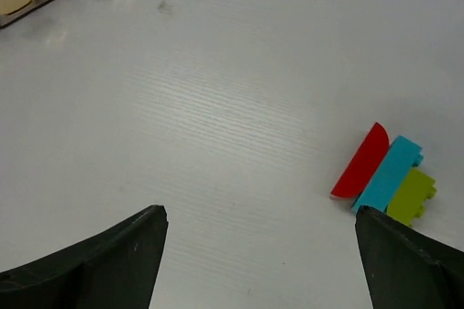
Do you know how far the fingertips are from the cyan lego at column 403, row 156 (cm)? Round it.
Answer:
15 cm
